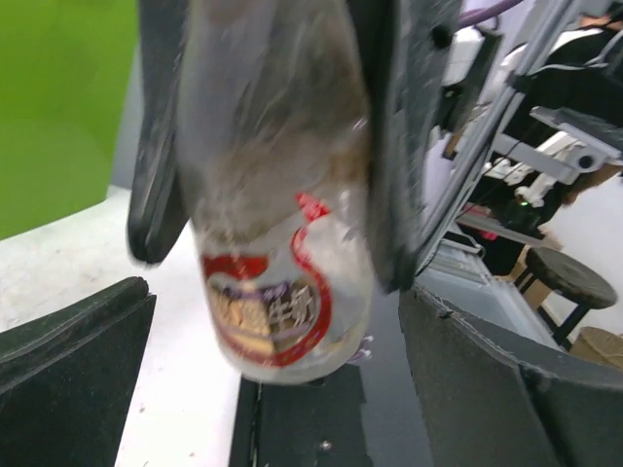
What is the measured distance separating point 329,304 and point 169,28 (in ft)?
0.306

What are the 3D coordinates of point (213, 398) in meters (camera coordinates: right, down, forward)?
(-0.111, 0.186, 0.466)

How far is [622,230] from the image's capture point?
99.99 inches

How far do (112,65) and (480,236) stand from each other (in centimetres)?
125.5

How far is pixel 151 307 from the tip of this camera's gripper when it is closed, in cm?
4.5

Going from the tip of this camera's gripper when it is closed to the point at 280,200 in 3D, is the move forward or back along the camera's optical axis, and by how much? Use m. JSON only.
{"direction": "back", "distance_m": 0.036}

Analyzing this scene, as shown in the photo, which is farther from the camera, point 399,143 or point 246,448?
point 246,448

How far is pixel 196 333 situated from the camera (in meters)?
0.534

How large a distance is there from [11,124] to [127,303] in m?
0.476

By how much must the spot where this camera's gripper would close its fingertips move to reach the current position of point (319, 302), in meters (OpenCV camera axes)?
(0.016, 0.001, -0.030)

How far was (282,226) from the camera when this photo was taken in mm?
113

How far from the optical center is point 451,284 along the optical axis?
914 mm

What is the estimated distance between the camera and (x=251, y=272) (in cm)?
11.3

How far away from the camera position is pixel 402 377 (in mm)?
609

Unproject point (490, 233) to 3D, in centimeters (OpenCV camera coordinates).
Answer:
(60.1, -0.1, 145.7)

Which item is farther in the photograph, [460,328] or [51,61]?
[51,61]

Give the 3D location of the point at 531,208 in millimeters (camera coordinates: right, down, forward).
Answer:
(726, -82, 1437)

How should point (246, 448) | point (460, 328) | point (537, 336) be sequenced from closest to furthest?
point (460, 328)
point (246, 448)
point (537, 336)

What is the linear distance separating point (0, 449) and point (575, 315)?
2.109 meters

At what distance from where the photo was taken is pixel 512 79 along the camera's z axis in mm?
703

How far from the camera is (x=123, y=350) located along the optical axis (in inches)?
4.72

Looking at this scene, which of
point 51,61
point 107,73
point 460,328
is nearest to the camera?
point 460,328

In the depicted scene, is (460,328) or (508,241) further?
(508,241)

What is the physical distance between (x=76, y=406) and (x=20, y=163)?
1.745 ft

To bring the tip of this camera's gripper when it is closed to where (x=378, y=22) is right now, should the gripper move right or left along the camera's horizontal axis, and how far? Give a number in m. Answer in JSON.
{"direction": "right", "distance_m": 0.036}

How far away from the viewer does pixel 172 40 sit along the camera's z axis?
0.121 m

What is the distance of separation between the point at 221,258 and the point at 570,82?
2.625 ft
